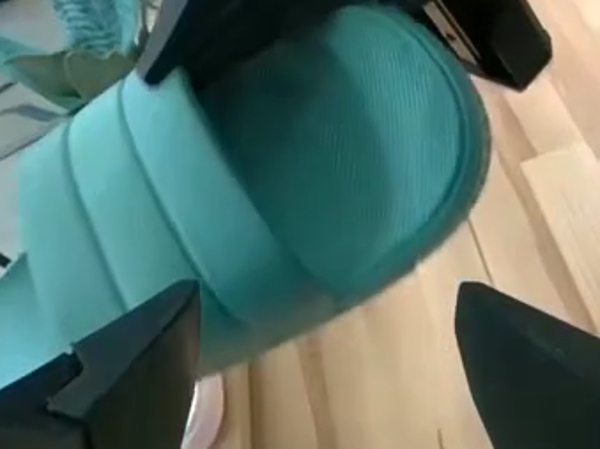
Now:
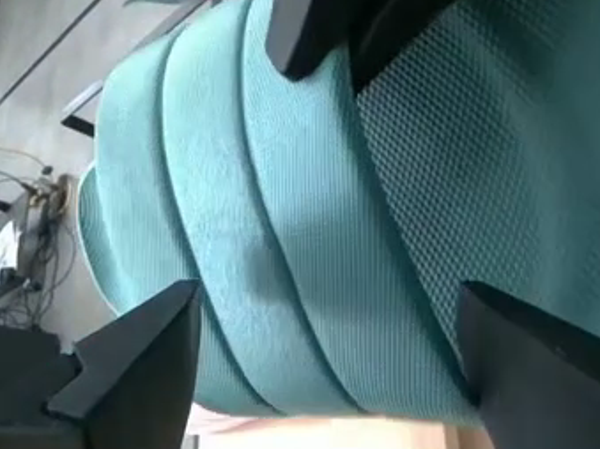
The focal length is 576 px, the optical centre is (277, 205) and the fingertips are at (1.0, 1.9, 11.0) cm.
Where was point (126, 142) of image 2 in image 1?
[42, 193]
